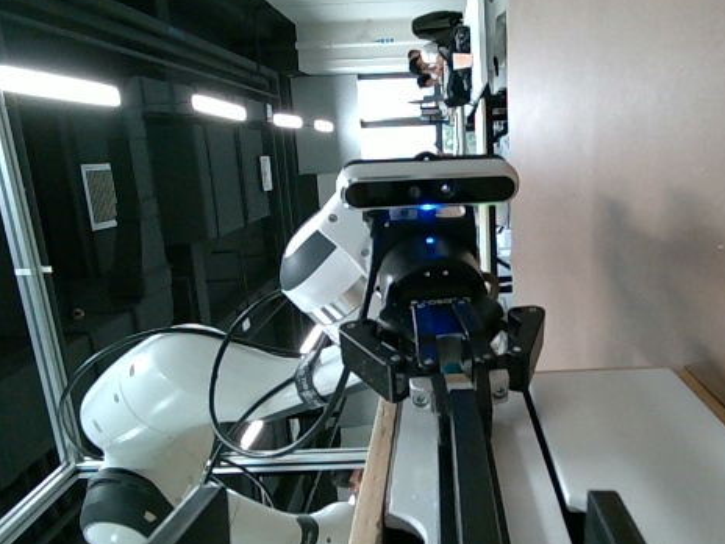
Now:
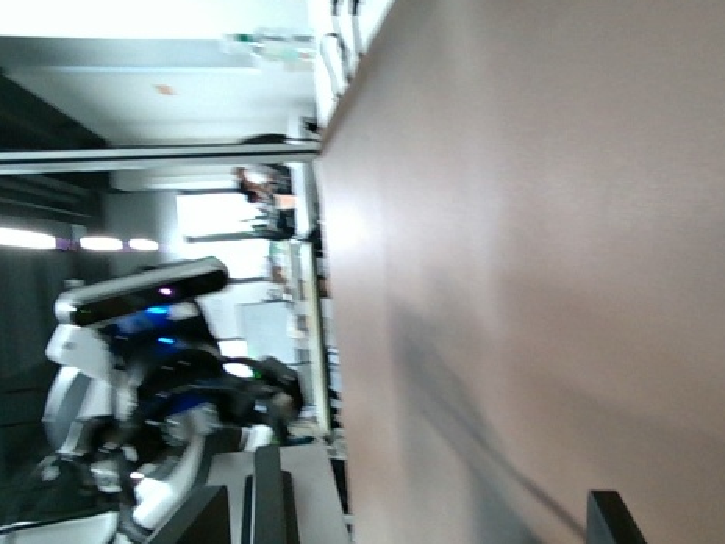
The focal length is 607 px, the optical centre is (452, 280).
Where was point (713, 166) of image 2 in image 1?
out of view
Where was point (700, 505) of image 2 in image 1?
out of view
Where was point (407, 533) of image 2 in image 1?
[590, 339]
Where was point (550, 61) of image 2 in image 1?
out of view
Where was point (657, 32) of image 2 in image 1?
out of view
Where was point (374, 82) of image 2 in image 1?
out of view
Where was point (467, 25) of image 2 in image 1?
out of view
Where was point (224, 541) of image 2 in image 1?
on the gripper
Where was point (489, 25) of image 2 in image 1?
out of view
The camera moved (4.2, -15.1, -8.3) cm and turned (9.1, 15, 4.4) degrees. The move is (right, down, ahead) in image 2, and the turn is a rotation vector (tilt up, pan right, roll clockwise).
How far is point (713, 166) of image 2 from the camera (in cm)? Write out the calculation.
Same point in image 1: out of view, so can't triangulate
Depth ≈ 17.8 cm
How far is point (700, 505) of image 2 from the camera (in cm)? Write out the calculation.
Same point in image 1: out of view, so can't triangulate
Depth ≈ 19.9 cm
